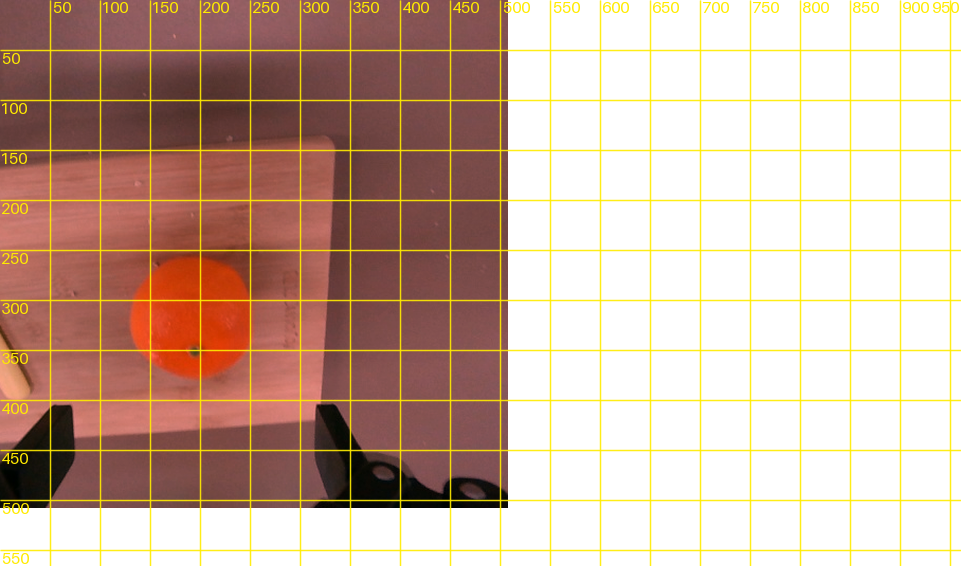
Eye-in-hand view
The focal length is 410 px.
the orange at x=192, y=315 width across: 2.8 inches
